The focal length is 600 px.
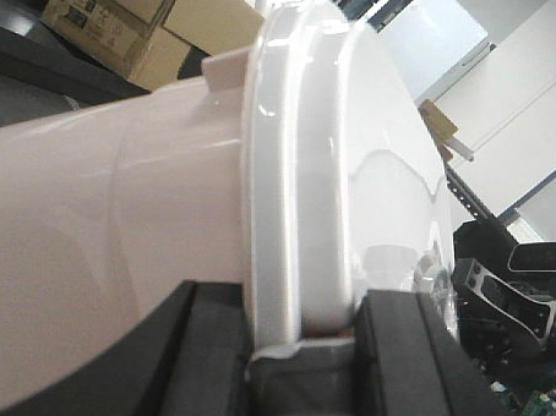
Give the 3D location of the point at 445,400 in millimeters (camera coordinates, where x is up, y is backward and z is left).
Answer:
(-26, -81, -22)

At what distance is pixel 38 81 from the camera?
3.139 feet

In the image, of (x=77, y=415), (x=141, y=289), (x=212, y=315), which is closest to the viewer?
(x=77, y=415)

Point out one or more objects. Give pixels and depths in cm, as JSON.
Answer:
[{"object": "white bin", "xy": [159, 203], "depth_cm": 13.1}]

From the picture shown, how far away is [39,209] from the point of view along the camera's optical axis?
0.143 meters

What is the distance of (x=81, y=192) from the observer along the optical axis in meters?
0.138

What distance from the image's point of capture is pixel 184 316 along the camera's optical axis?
0.328ft

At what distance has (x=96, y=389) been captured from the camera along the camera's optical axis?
7.9 cm

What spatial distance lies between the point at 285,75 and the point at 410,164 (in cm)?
5.0

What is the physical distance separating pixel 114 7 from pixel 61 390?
1.033m

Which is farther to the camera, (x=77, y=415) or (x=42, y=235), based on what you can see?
(x=42, y=235)

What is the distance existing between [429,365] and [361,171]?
0.137ft

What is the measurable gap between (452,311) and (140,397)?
9.8 cm

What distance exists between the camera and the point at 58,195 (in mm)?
141

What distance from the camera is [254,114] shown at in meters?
0.110

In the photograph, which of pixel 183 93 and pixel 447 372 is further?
pixel 183 93

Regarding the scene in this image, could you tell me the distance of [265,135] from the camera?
0.108m

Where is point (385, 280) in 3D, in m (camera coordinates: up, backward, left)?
(-0.014, -0.116, -0.021)
